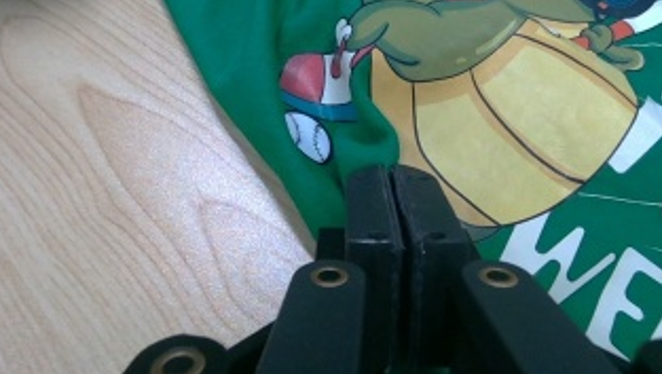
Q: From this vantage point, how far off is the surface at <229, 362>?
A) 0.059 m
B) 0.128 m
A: A
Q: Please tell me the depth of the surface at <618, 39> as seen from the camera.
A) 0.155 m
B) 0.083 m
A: A
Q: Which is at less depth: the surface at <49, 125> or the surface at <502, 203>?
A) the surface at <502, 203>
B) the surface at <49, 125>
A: A
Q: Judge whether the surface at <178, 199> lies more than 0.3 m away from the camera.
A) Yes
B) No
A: B
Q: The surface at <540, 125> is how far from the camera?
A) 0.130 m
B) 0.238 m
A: A
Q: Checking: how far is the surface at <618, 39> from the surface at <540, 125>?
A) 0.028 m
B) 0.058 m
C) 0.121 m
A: B
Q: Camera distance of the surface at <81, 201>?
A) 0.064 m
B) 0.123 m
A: B
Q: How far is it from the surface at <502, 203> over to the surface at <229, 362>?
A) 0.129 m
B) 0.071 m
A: B
